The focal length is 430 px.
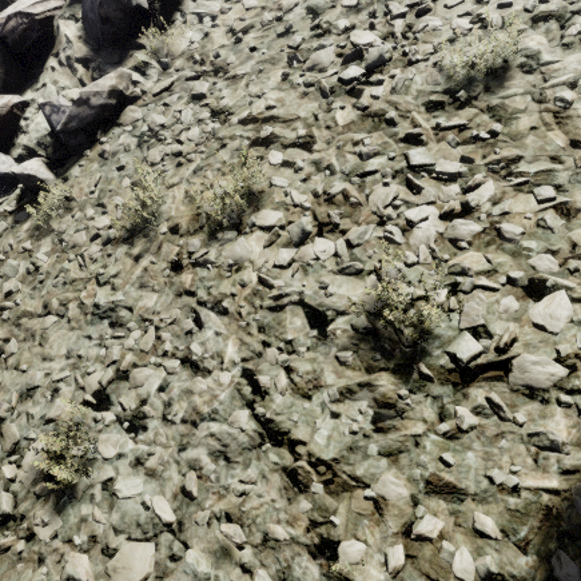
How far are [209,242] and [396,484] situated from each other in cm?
179

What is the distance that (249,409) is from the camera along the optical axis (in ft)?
6.78

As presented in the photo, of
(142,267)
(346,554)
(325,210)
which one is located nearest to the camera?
(346,554)

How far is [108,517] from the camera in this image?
6.67 feet

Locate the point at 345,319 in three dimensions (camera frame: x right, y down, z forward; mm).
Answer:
(271, 153, 2133)

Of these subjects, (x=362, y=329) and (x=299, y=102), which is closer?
(x=362, y=329)

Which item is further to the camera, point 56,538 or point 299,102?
point 299,102

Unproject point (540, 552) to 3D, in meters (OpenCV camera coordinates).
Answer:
(0.86, 0.90, 1.43)

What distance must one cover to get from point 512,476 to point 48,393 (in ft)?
8.25

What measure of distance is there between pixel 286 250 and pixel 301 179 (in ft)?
1.77

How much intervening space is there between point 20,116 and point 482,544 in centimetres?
480

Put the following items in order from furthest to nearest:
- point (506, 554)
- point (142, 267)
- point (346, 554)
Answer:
point (142, 267)
point (346, 554)
point (506, 554)

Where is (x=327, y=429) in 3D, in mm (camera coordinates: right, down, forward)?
(167, 630, 1888)

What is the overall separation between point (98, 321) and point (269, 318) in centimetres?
122

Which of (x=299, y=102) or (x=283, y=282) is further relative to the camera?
(x=299, y=102)

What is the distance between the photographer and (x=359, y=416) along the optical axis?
1.87 metres

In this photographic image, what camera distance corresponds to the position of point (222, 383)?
2.19 metres

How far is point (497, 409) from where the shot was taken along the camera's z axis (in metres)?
1.68

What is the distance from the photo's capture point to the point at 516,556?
1445mm

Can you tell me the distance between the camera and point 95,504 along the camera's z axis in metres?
2.09

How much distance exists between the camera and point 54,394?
8.39 feet

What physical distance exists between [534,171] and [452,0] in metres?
1.63

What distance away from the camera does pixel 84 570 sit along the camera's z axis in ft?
6.30
